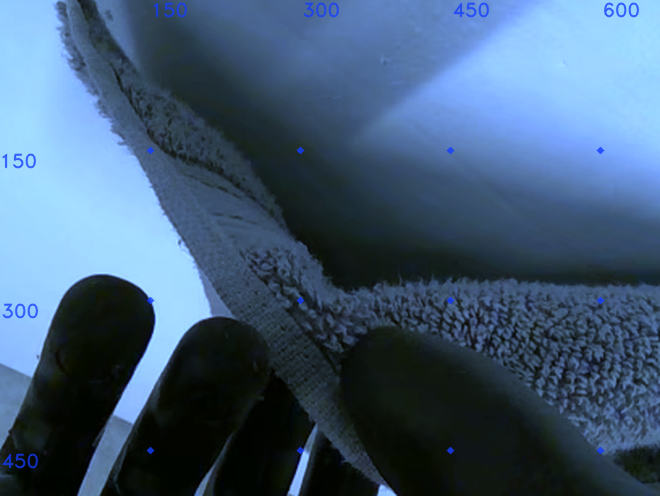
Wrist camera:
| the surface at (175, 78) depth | 20.6 cm |
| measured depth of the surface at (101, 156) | 25.3 cm |
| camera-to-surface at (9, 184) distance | 29.1 cm |
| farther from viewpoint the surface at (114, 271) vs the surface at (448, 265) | the surface at (114, 271) |
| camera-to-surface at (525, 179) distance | 20.2 cm |
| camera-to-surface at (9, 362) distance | 58.7 cm |
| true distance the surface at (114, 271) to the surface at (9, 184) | 7.3 cm |
